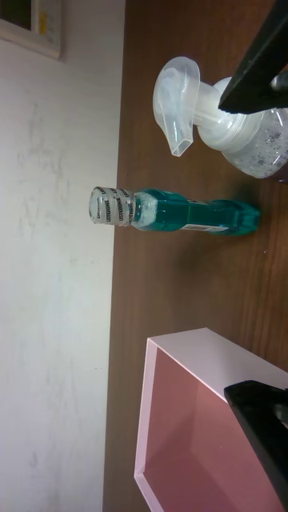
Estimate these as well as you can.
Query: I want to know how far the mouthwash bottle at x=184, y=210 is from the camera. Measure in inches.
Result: ~8.8 inches
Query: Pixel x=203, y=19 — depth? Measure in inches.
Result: ~14.1 inches
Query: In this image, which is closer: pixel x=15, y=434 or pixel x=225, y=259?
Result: Pixel x=225, y=259
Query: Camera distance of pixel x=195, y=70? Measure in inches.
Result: ~5.3 inches
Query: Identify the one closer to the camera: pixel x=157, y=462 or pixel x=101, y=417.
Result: Pixel x=157, y=462
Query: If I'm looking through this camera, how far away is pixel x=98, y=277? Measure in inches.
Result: ~24.2 inches
